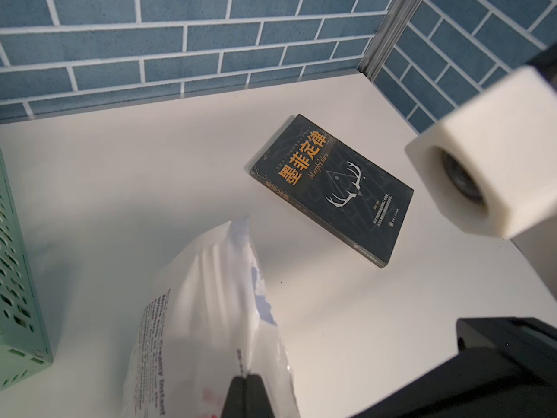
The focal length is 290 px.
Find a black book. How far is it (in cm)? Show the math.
Position in the image: (355, 199)
Opposite edges: (273, 142), (399, 230)
Size in pixels = √((399 - 273)² + (230 - 142)²) = 154 px
Actual size ≈ 20.6 cm
Distance from the camera = focal length × actual size / size in pixels = 290 × 20.6 / 154 = 38.8 cm
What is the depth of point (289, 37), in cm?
47.3
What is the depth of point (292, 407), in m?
0.098
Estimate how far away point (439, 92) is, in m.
0.526
